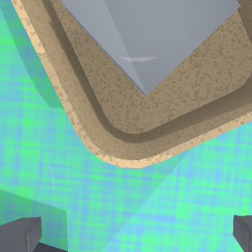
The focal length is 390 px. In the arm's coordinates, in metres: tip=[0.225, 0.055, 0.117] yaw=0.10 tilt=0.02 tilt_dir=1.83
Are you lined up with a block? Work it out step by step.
Block: pixel (149, 26)
Going straight down, the gripper lands at: (136, 190)
Gap right in the picture ~ 0.006 m
Gap up in the picture ~ 0.079 m
Picture right, in the arm's axes = (cos(yaw), sin(yaw)) = (cos(0.10), sin(0.10)) = (0.995, 0.100)
Picture up, in the arm's axes = (-sin(yaw), cos(yaw)) = (-0.100, 0.995)
Move = gap right * picture right + gap up * picture up = 0.006 * (0.995, 0.100) + 0.079 * (-0.100, 0.995) = (-0.002, 0.079) m
Goal = tip + move = (0.225, 0.055) + (-0.002, 0.079) = (0.223, 0.134) m
Length of the move = sqrt((-0.002)**2 + 0.079**2) = 0.079 m
Lined up (within 0.02 m)? 0.079 >= 0.02, so no
